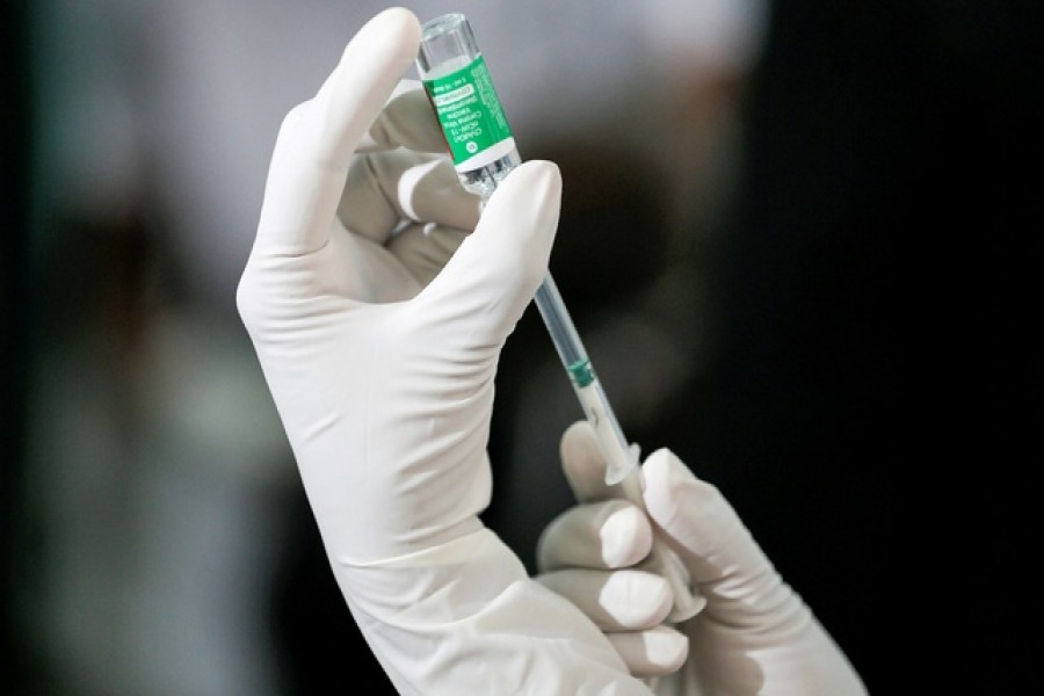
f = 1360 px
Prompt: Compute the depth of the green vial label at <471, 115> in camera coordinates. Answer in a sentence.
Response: From the viewpoint of this photo, the green vial label at <471, 115> is 35.4 cm away.

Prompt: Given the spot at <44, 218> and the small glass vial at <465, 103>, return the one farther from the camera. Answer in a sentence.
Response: Between the spot at <44, 218> and the small glass vial at <465, 103>, the greater distance from the camera belongs to the spot at <44, 218>.

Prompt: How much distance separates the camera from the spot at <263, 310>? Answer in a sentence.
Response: From where the picture was taken, the spot at <263, 310> is about 36.9 cm away.

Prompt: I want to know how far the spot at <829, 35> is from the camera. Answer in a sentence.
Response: From the viewpoint of this photo, the spot at <829, 35> is 45.1 cm away.

